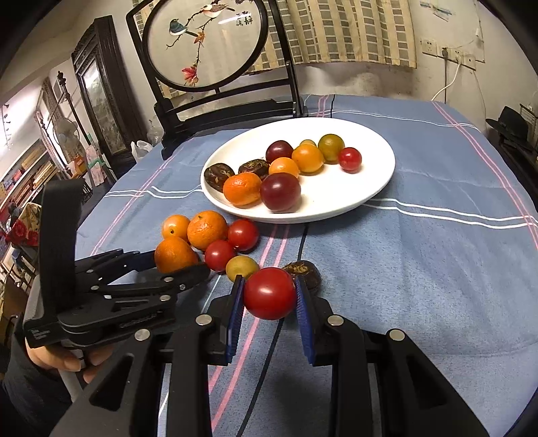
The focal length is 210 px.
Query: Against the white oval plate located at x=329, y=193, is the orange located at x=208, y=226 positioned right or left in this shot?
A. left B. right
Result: A
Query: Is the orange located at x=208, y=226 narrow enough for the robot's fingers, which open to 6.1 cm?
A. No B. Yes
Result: B
